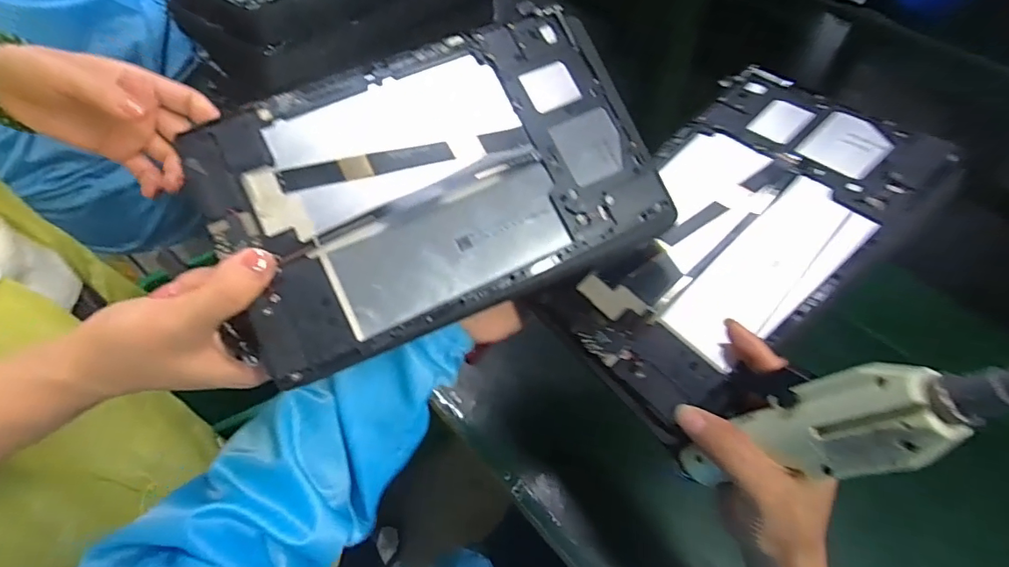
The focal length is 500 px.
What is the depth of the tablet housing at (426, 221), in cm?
28.3
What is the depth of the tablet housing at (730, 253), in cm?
32.8
